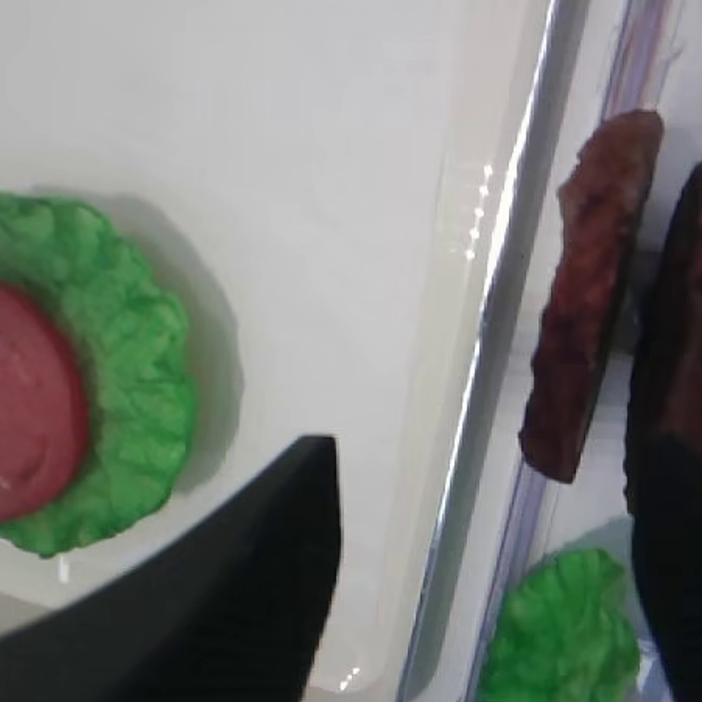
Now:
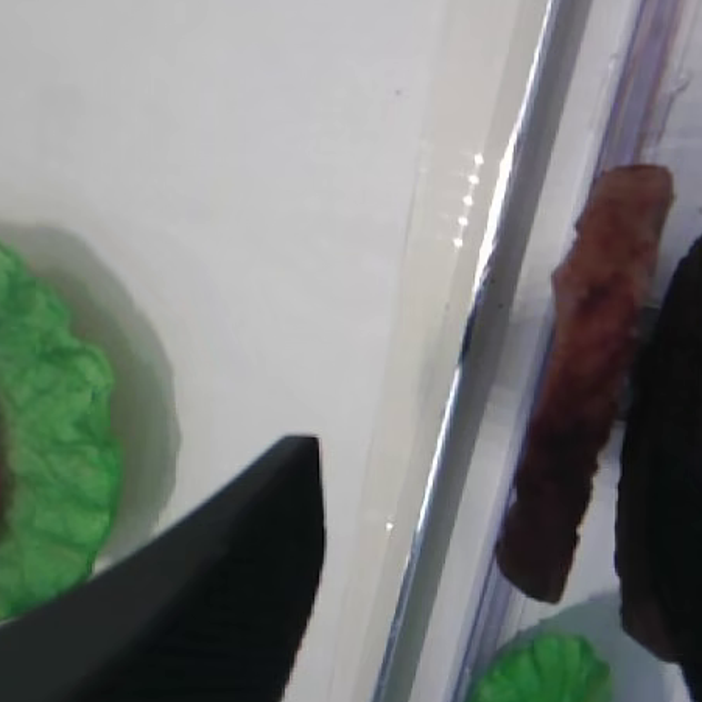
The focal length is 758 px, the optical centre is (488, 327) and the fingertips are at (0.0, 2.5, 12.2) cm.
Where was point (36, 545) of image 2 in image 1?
[122, 474]
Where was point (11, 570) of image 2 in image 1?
[100, 498]
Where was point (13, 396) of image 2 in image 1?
[102, 341]
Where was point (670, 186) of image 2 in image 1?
[660, 125]
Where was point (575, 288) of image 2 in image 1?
[576, 198]
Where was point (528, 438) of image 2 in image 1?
[542, 327]
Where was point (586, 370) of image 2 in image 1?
[586, 263]
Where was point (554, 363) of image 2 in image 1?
[561, 261]
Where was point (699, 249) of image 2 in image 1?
[688, 187]
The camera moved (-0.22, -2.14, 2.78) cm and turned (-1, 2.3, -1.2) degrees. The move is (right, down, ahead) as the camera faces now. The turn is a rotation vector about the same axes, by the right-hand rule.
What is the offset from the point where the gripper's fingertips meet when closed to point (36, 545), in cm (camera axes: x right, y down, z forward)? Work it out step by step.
In image 1: (122, 474)
Lens distortion: small
Without the rotation = (122, 474) rotated by (1, -2.3, 1.2) degrees = (82, 455)
Shift in y = 455 − 545 = -90 px
Pixels from centre = 455 − 327 = 128 px
Depth = (focal length × move down − pixels from centre × move ahead) / shift = (758 × (-2.14) − 128 × 2.78) / (-90) = (-1622.12 − 355.84) / (-90) = -1977.96 / (-90) = 22.0 cm
Right of the camera = (x − centre x) × depth / focal length = (36 − 488) × 22.0 / 758 = -13.1 cm
Down from the camera = (y − centre y) × depth / focal length = (545 − 327) × 22.0 / 758 = 6.3 cm
Offset = (right, down, depth) − fingertips = (-13.1, 6.3, 22.0) − (0.0, 2.5, 12.2) = (-13.1, 3.8, 9.8) cm
Between the fingers? no
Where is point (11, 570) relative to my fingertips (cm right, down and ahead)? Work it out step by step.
In image 1: (100, 498)
Lens distortion: small
Without the rotation = (100, 498) rotated by (1, -2.3, 1.2) degrees = (59, 479)
Shift in y = 479 − 570 = -91 px
Pixels from centre = 479 − 327 = 152 px
Depth = (focal length × move down − pixels from centre × move ahead) / shift = (758 × (-2.14) − 152 × 2.78) / (-91) = (-1622.12 − 422.56) / (-91) = -2044.68 / (-91) = 22.5 cm
Right of the camera ≈ -14.0 cm
Down from the camera ≈ 7.1 cm
Offset = (right, down, depth) − fingertips = (-14.0, 7.1, 22.5) − (0.0, 2.5, 12.2) = (-14.0, 4.6, 10.3) cm
Between the fingers? no
